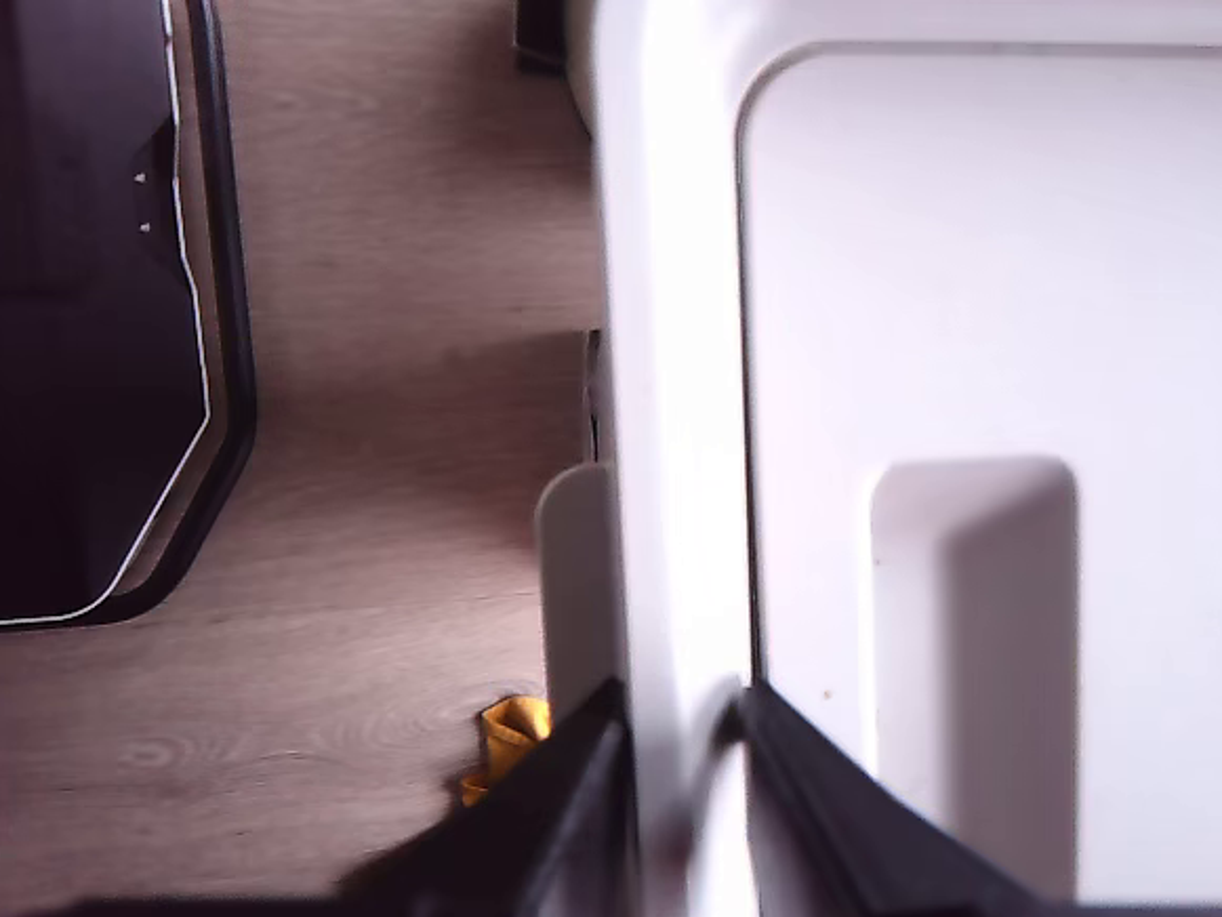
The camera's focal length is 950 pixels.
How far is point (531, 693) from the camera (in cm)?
80.7
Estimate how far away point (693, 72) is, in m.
0.12
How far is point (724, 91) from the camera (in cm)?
12.2
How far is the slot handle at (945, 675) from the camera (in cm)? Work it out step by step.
True span ~ 3.2 cm
Endpoints: (868, 675), (1076, 677)
Apparent span = sqrt((1076 - 868)**2 + (677 - 675)**2) = 208 px
Depth = focal length * true span / apparent span = 950 * 3.2 / 208 = 14.6 cm
